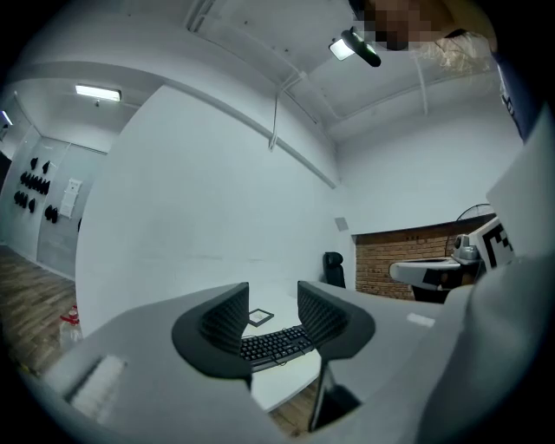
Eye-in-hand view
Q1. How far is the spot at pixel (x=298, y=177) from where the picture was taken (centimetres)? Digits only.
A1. 132.6

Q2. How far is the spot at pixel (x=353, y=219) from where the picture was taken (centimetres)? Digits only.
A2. 178.1

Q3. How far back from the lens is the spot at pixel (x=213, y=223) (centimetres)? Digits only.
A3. 69.7

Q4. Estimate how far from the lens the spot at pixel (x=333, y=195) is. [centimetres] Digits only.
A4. 188.2

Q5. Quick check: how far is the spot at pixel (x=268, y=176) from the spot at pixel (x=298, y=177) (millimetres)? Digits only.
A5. 432

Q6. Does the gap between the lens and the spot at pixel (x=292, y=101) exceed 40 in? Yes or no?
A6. Yes.

